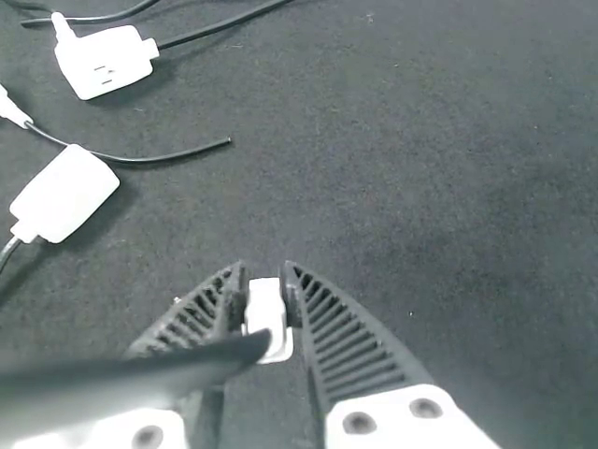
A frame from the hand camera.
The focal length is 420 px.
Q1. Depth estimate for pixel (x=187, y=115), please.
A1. About 25.7 centimetres.

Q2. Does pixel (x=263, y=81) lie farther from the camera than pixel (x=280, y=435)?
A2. Yes.

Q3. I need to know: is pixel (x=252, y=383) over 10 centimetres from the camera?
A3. Yes.

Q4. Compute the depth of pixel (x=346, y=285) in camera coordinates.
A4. About 21.0 centimetres.

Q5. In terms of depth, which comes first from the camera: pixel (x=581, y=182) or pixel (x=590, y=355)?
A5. Pixel (x=590, y=355).

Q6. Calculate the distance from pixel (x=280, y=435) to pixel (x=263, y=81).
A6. About 19.5 centimetres.

